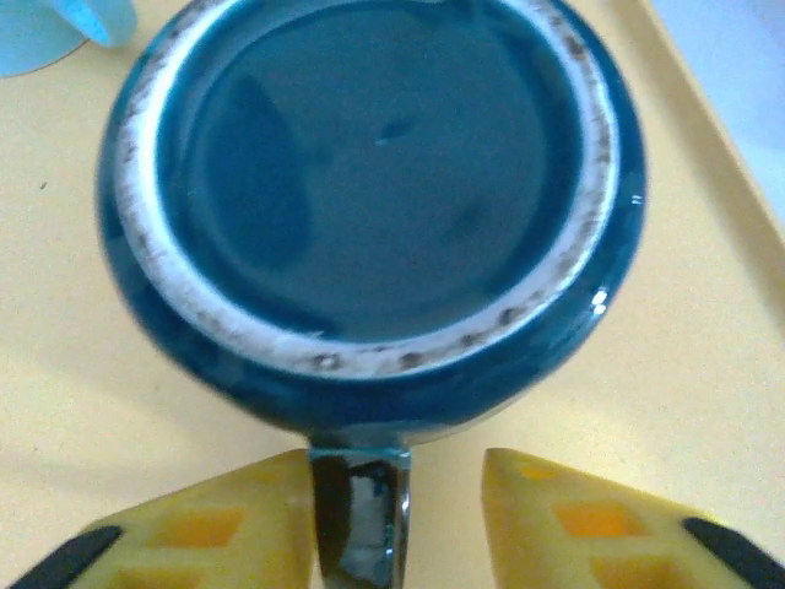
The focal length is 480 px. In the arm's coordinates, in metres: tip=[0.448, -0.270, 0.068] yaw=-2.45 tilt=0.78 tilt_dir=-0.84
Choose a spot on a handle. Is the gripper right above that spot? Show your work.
Handle: pixel (361, 485)
Spot straight below the gripper: (401, 473)
Offset right in the picture ≈ -0.006 m
Offset up in the picture ≈ -0.001 m
Picture right, in the arm's axes = (cos(yaw), sin(yaw)) = (cos(-2.45), sin(-2.45)) = (-0.770, -0.638)
Picture up, in the arm's axes = (-sin(yaw), cos(yaw)) = (0.638, -0.770)
Move = offset right * picture right + offset up * picture up = -0.006 * (-0.770, -0.638) + (-0.001) * (0.638, -0.770) = (0.004, 0.005) m
Goal = tip + move = (0.448, -0.270) + (0.004, 0.005) = (0.452, -0.265) m
Length of the move = sqrt(0.004^2 + 0.005^2) = 0.006 m
Lined up (within 0.02 m)? 0.006 < 0.02, so yes
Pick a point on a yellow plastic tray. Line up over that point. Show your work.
Yellow plastic tray: pixel (666, 408)
Spot straight below the gripper: (401, 473)
Offset right in the picture ≈ 0.072 m
Offset up in the picture ≈ 0.015 m
Picture right, in the arm's axes = (cos(yaw), sin(yaw)) = (cos(-2.45), sin(-2.45)) = (-0.770, -0.638)
Picture up, in the arm's axes = (-sin(yaw), cos(yaw)) = (0.638, -0.770)
Move = offset right * picture right + offset up * picture up = 0.072 * (-0.770, -0.638) + 0.015 * (0.638, -0.770) = (-0.046, -0.057) m
Goal = tip + move = (0.448, -0.270) + (-0.046, -0.057) = (0.402, -0.327) m
Length of the move = sqrt((-0.046)^2 + (-0.057)^2) = 0.073 m
Lined up to begin with (within 0.02 m)? 0.073 >= 0.02, so no
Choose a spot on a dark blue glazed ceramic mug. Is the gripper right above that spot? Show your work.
Dark blue glazed ceramic mug: pixel (372, 203)
Spot straight below the gripper: (401, 473)
Offset right in the picture ≈ -0.002 m
Offset up in the picture ≈ 0.037 m
Picture right, in the arm's axes = (cos(yaw), sin(yaw)) = (cos(-2.45), sin(-2.45)) = (-0.770, -0.638)
Picture up, in the arm's axes = (-sin(yaw), cos(yaw)) = (0.638, -0.770)
Move = offset right * picture right + offset up * picture up = -0.002 * (-0.770, -0.638) + 0.037 * (0.638, -0.770) = (0.025, -0.027) m
Goal = tip + move = (0.448, -0.270) + (0.025, -0.027) = (0.473, -0.297) m
Length of the move = sqrt(0.025^2 + (-0.027)^2) = 0.037 m
Lined up (within 0.02 m)? 0.037 >= 0.02, so no
